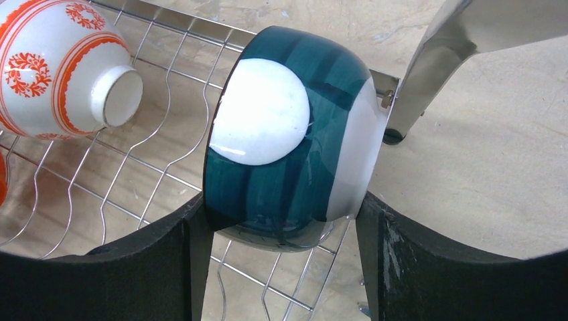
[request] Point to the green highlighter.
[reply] The camera can't see the green highlighter from here.
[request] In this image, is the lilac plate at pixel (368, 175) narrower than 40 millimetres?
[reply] The camera can't see the lilac plate from here.
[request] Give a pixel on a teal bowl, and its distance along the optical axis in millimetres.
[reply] (288, 134), 106 millimetres
